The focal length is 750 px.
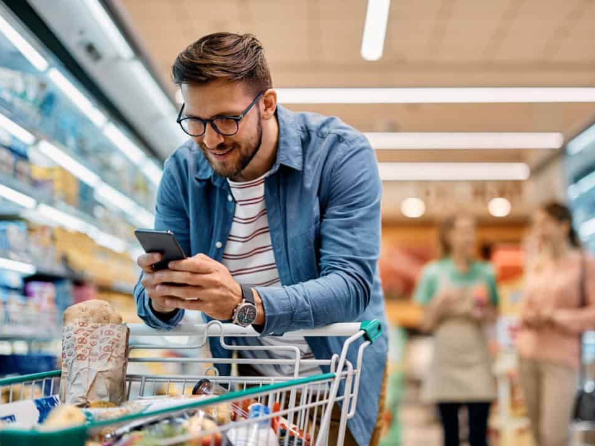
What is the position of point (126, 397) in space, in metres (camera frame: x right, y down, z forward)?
(-0.35, 0.36, 1.54)

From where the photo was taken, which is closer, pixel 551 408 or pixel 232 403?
pixel 232 403

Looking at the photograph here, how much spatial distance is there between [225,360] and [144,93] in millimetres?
4149

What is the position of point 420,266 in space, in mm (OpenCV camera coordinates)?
(2367, 829, 14392)

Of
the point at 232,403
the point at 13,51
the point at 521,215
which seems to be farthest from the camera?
the point at 521,215

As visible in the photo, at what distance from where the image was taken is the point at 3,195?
11.2ft

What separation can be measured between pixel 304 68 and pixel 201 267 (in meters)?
7.23

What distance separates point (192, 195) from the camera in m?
1.83

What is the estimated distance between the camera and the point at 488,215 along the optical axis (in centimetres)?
1366

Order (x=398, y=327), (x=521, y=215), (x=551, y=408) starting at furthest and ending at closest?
(x=521, y=215), (x=398, y=327), (x=551, y=408)

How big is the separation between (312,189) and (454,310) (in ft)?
9.59

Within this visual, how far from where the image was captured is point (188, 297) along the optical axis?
4.58ft

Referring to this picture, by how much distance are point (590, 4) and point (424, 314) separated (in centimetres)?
370

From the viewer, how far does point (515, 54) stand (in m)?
7.79

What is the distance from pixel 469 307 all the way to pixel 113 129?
259 cm

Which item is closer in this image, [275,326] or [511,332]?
[275,326]

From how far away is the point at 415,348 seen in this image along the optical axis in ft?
37.4

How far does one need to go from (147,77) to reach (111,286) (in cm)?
145

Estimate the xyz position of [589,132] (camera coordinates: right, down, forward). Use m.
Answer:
(2.55, -0.79, 6.48)

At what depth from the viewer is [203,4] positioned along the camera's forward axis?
691 cm

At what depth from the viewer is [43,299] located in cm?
396

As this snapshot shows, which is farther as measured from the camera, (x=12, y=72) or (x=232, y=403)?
(x=12, y=72)

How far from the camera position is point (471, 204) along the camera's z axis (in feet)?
42.9
